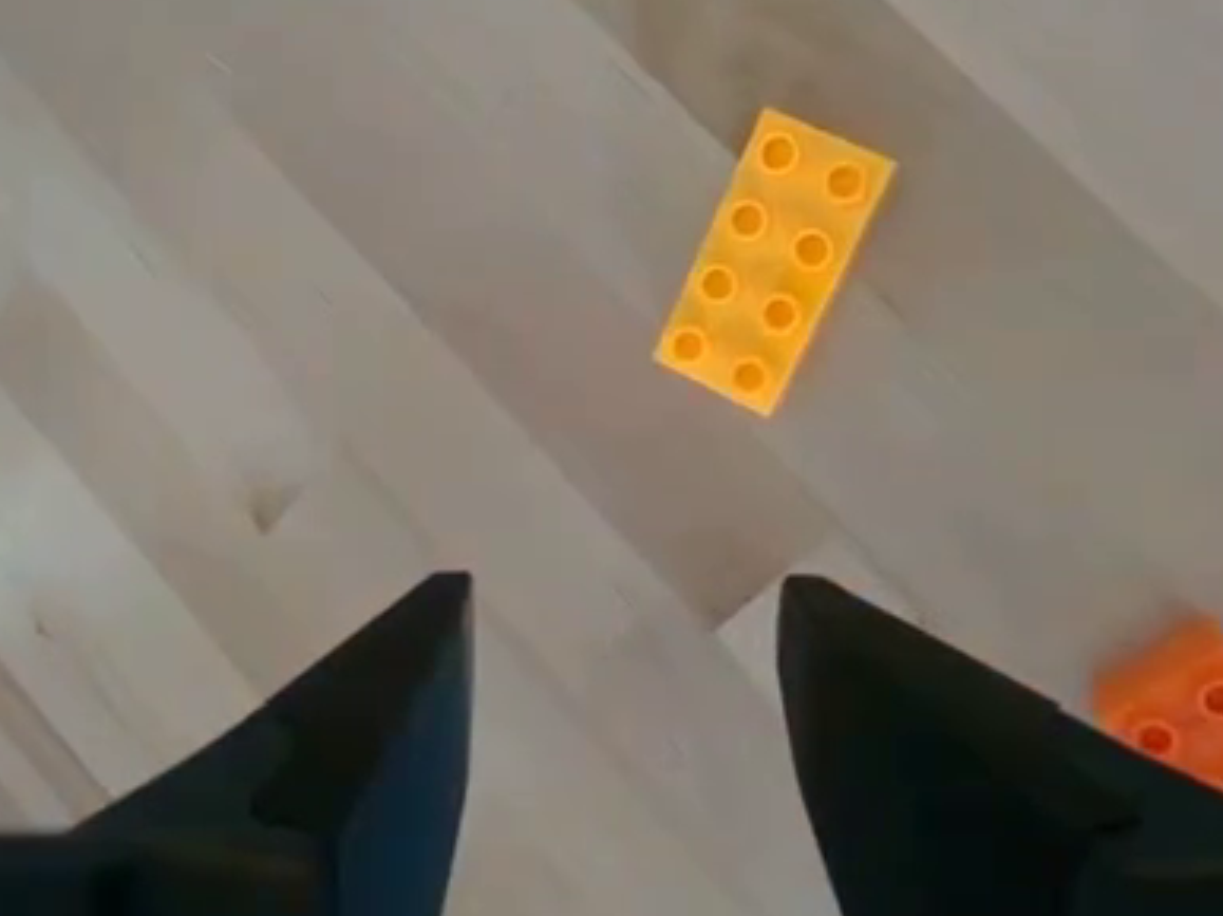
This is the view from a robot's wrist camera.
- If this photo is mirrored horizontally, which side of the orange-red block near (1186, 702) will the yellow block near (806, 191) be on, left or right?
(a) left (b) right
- (b)
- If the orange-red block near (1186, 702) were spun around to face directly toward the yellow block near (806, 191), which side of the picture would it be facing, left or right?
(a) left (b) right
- (a)
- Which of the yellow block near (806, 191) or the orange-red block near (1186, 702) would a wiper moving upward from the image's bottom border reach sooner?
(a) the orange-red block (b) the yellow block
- (a)
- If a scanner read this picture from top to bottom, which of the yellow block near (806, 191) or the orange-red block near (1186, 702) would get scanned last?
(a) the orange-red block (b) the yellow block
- (a)
